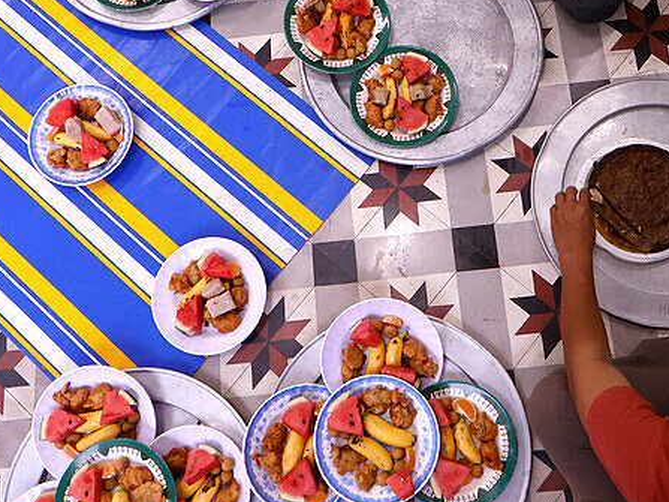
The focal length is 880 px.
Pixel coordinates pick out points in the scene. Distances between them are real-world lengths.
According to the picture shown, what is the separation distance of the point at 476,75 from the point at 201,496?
159cm

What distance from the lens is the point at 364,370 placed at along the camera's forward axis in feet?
8.79

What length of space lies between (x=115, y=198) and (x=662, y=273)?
1.81 meters

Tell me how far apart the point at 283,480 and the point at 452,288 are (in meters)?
0.79

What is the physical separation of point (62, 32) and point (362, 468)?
74.6 inches

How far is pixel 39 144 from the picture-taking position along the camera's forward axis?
2994 mm

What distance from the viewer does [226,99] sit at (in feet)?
10.1

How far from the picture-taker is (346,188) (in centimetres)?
298

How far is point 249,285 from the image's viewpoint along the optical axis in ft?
9.37

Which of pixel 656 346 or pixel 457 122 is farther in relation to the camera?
pixel 457 122

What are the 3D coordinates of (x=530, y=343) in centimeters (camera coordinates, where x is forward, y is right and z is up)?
(279, 62, -29)

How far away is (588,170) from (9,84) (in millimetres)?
2063

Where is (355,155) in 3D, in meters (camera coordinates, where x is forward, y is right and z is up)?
(2.99, 0.07, 0.33)

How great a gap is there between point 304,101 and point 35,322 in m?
1.17

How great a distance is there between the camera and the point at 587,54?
9.63 ft

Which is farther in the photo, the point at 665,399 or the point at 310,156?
the point at 310,156

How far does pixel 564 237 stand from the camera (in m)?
2.44

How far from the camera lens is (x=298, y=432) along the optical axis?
2.64m

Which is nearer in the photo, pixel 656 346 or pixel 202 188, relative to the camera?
pixel 656 346

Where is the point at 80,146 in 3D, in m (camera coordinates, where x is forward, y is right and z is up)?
(2.96, -0.85, 0.36)

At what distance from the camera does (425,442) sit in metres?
2.58
